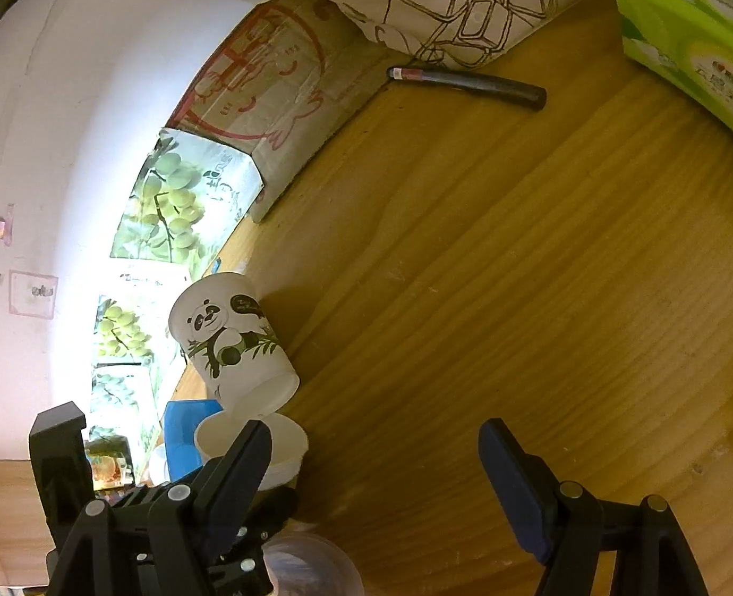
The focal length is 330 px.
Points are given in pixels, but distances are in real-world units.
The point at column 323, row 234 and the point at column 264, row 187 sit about 3.8 in from each other.
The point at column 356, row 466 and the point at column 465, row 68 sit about 10.0 in from each other.
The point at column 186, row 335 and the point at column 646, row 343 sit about 10.0 in from each other.
